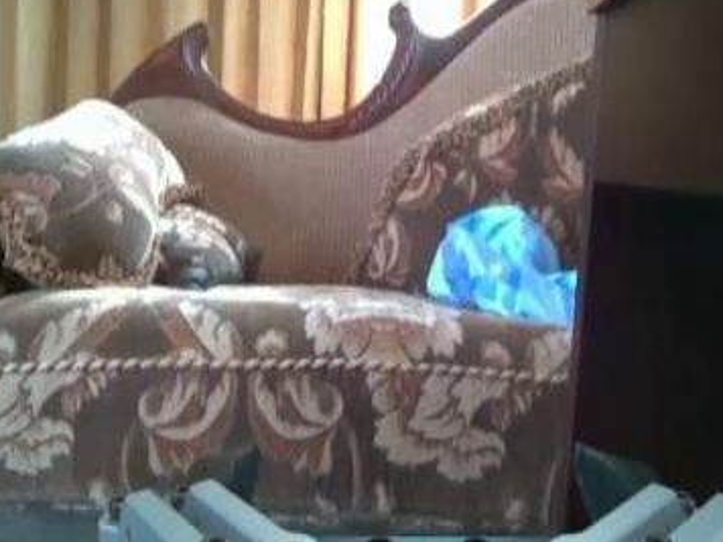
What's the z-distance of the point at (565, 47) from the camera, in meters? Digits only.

1.81

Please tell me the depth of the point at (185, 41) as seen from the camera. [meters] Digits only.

1.88

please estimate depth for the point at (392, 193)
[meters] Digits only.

1.55

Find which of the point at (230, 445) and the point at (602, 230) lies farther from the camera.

point at (230, 445)

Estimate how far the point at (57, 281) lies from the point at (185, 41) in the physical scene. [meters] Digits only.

0.96

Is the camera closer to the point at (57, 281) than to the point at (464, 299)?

Yes.

